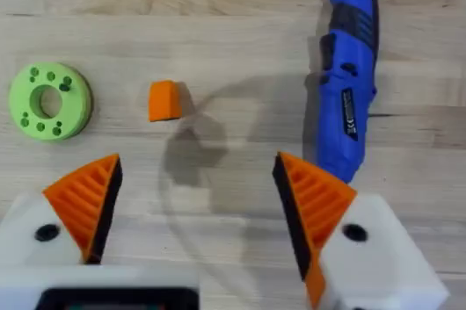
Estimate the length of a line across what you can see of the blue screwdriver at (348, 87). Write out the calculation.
Real size ≈ 5.4 cm
Opposite edges: (318, 85), (375, 89)
Size in pixels = √((375 - 318)² + (89 - 85)²) = 57 px
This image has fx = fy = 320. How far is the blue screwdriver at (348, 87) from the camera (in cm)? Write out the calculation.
Depth = focal length · real size / size in pixels = 320 · 5.4 / 57 = 30.3 cm
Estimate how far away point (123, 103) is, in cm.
37.0
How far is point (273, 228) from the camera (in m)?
0.371
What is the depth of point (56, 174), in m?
0.386
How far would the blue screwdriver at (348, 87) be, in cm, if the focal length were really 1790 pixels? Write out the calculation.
Depth = focal length · real size / size in pixels = 1790 · 5.4 / 57 = 169.6 cm
